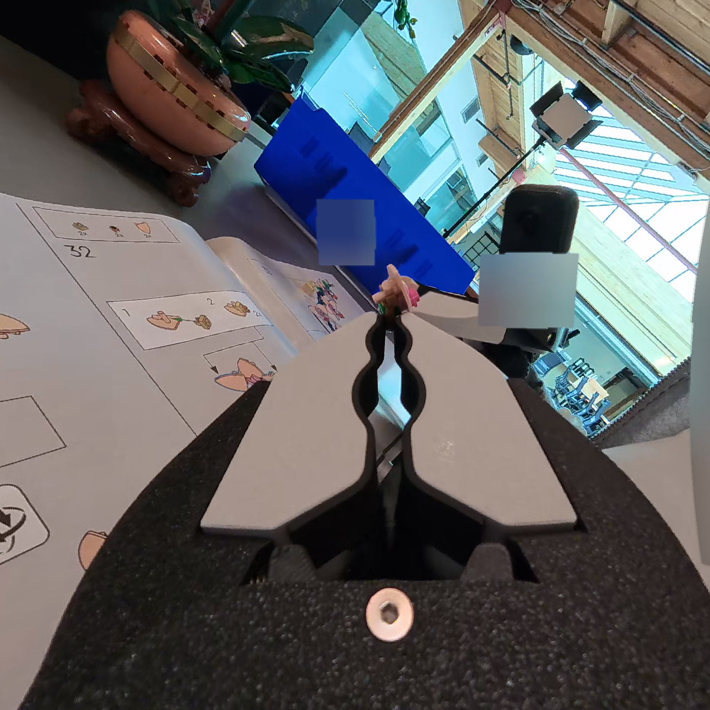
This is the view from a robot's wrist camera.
Which one is closer up, the point at (405,31) or the point at (448,320)? Use a full sentence.
In this photo, of the point at (405,31) and the point at (448,320), the one closer to the camera is the point at (448,320).
Which one is closer up, the point at (177,577) or the point at (382,32)? Use a full sentence.
In this photo, of the point at (177,577) and the point at (382,32), the one closer to the camera is the point at (177,577).
Which one is closer up, the point at (606,156) or the point at (506,461)? Use a full sentence.
In this photo, of the point at (606,156) and the point at (506,461), the one closer to the camera is the point at (506,461).
